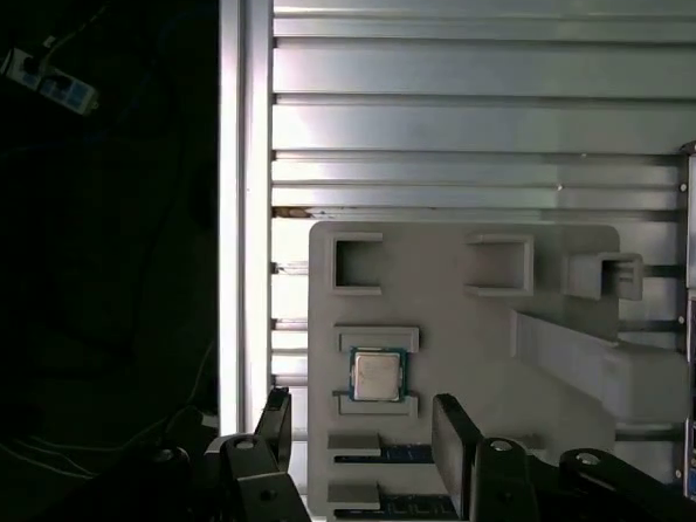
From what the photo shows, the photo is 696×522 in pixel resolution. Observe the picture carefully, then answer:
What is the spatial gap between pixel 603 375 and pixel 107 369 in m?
1.230

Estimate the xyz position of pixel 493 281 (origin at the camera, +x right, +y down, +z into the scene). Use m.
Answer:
(0.101, 0.014, 0.323)

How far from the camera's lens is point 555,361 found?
259mm

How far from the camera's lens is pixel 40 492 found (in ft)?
3.875

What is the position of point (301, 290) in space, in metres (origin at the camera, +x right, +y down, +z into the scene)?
(-0.033, 0.021, 0.329)

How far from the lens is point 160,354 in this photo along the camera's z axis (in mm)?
1165

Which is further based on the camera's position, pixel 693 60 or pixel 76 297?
pixel 76 297

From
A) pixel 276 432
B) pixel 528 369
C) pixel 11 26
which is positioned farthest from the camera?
pixel 11 26

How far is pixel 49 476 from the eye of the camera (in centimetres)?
117.9

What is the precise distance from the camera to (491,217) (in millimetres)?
331

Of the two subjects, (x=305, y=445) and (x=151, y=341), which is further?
(x=151, y=341)

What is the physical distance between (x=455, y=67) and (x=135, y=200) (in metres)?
1.030

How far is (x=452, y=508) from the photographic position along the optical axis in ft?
1.022

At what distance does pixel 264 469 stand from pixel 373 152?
0.870 ft

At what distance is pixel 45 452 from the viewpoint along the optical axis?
1176mm

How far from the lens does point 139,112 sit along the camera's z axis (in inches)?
45.33

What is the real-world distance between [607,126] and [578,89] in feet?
0.111

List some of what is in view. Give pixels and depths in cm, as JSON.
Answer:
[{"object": "ribbed metal table", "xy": [440, 125], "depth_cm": 32.8}, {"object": "grey plastic tray", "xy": [462, 313], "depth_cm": 32.3}]
